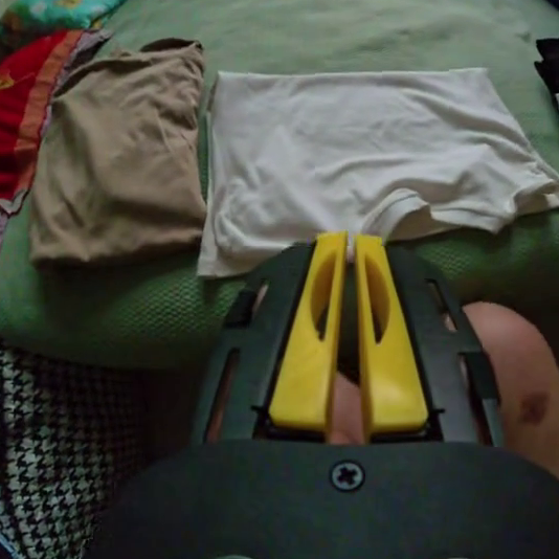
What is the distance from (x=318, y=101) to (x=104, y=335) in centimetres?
47.1

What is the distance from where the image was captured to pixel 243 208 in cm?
36.1

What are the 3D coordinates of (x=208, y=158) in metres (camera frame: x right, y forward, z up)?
(-0.106, 0.396, 0.167)

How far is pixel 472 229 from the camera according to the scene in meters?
0.32

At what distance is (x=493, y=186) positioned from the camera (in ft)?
1.02

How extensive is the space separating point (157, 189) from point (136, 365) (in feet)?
0.83

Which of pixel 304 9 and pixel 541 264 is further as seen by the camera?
pixel 304 9

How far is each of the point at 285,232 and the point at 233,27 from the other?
53.5cm

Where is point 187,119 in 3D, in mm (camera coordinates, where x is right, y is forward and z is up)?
(-145, 390, 226)

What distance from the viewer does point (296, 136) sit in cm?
38.7

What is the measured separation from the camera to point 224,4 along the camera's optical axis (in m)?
0.57

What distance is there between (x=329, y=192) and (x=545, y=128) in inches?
17.80

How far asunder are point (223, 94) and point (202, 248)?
23.3cm

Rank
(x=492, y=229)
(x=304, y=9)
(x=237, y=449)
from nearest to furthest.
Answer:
(x=237, y=449), (x=492, y=229), (x=304, y=9)

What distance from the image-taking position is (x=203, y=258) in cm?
35.6

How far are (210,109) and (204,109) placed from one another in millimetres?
39

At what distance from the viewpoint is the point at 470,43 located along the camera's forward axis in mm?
433

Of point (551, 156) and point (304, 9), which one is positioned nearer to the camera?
point (551, 156)

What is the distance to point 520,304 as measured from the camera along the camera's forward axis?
33.8cm

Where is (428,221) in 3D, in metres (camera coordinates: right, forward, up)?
(0.180, 0.321, 0.071)

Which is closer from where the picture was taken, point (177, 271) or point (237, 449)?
point (237, 449)

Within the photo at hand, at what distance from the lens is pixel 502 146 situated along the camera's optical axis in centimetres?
32.8

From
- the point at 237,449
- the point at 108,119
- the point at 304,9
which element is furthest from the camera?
the point at 304,9
